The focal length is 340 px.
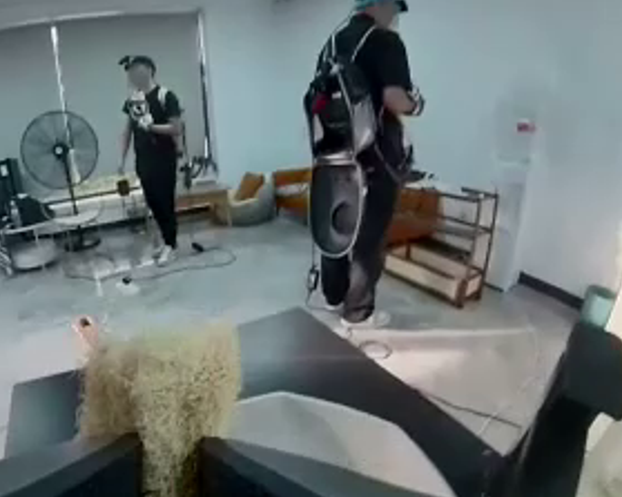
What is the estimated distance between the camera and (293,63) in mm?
3901

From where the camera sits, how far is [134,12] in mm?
2874

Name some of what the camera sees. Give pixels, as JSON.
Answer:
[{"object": "scrubber", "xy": [159, 379]}]

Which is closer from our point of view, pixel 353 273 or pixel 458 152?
pixel 353 273

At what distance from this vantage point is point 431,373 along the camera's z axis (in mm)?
1596

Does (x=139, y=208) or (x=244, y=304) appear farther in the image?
(x=139, y=208)

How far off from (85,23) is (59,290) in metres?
2.92

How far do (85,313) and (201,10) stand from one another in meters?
3.52

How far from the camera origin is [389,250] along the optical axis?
2.56 m

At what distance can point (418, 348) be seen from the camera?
1758 mm

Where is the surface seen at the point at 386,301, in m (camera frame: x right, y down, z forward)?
(0.476, 0.324, 2.183)

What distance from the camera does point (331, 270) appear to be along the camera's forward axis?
6.162 ft

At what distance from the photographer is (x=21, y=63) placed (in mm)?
2374

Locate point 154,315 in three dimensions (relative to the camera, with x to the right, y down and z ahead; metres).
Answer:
(-0.922, 0.411, 1.851)

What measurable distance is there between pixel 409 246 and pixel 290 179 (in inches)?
64.94

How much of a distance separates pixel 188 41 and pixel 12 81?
6.679 feet

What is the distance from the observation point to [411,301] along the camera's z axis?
2195mm

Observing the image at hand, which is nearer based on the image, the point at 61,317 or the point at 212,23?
the point at 61,317
